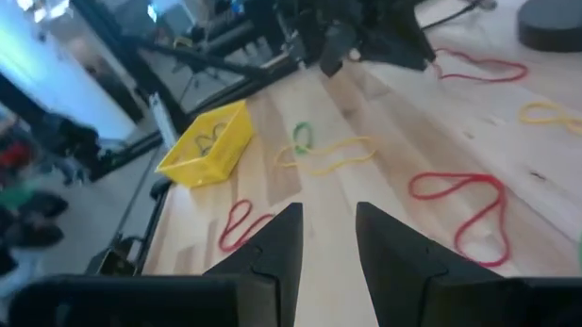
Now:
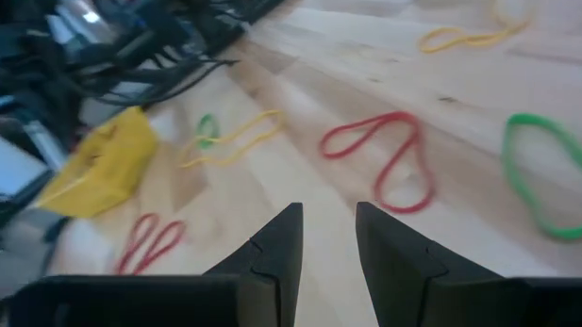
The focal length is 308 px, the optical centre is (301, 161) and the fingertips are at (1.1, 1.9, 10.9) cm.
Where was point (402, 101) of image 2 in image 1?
[493, 164]
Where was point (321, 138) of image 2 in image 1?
[410, 177]
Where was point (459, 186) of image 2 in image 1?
[534, 258]
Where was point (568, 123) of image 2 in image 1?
out of view
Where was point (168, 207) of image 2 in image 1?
[264, 200]
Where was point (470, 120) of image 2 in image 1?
[556, 202]
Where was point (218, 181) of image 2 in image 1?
[310, 188]
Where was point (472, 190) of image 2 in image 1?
[544, 265]
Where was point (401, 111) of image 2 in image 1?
[490, 175]
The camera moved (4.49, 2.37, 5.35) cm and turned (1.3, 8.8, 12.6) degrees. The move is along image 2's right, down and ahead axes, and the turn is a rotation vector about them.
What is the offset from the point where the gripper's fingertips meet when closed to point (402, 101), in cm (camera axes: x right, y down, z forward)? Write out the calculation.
Match in image 1: (493, 164)
Lens distortion: small
Without the rotation = (493, 164) rotated by (-1.3, -8.8, -12.6) degrees = (430, 137)
Parallax in y = 137 - 101 = 36 px
Pixels from centre = 137 - 161 = -24 px
Depth = (focal length · move down - pixels from centre · move ahead) / parallax = (308 · 2.37 - (-24) · 5.35) / 36 = (729.96 - (-128.4)) / 36 = 858.36 / 36 = 23.8 cm
Right of the camera = (x - centre x) · depth / focal length = (402 - 301) · 23.8 / 308 = 7.8 cm
Down from the camera = (y - centre y) · depth / focal length = (101 - 161) · 23.8 / 308 = -4.6 cm
Offset = (right, down, depth) - fingertips = (7.8, -4.6, 23.8) - (1.1, 1.9, 10.9) = (6.7, -6.5, 12.9) cm
Between the fingers? no
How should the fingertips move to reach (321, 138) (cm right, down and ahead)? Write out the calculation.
Match in image 1: (410, 177)
Lens distortion: small
Without the rotation = (410, 177) rotated by (-1.3, -8.8, -12.6) degrees = (361, 165)
Parallax in x = 361 - 321 = 40 px
Pixels from centre = 361 - 301 = 60 px
Depth = (focal length · move right - pixels from centre · move ahead) / parallax = (308 · 4.49 - 60 · 5.35) / 40 = (1382.92 - 321) / 40 = 1061.92 / 40 = 26.5 cm
Right of the camera = (x - centre x) · depth / focal length = (321 - 301) · 26.5 / 308 = 1.7 cm
Down from the camera = (y - centre y) · depth / focal length = (138 - 161) · 26.5 / 308 = -2.0 cm
Offset = (right, down, depth) - fingertips = (1.7, -2.0, 26.5) - (1.1, 1.9, 10.9) = (0.6, -3.9, 15.6) cm
Between the fingers? no
